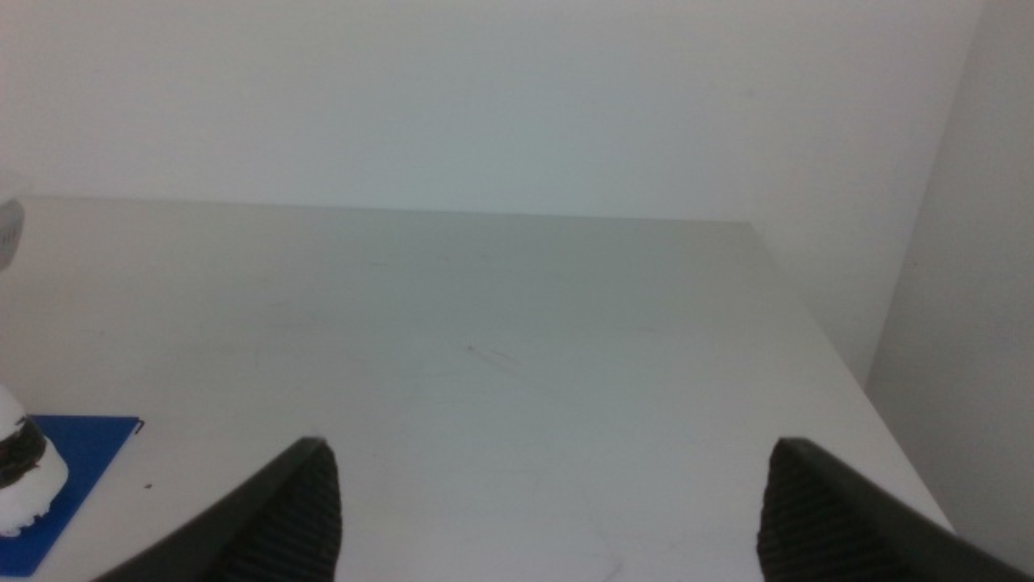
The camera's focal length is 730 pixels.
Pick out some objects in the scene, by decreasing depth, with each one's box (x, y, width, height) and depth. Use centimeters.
- blue mat: [0, 415, 139, 162], 36.4 cm
- white and black object: [0, 191, 68, 346], 31.0 cm

